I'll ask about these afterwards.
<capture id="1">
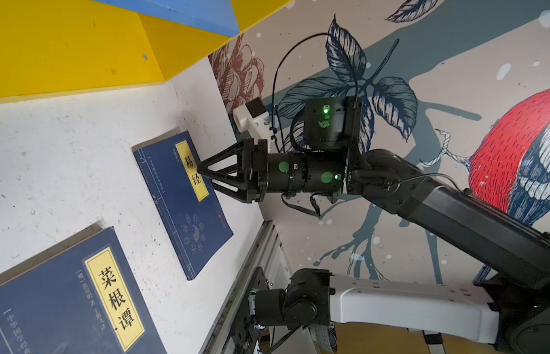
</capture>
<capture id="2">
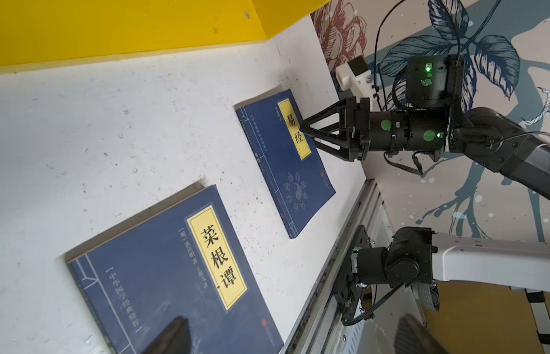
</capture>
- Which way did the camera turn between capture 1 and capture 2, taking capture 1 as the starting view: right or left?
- left
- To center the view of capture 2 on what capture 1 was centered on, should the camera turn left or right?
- right
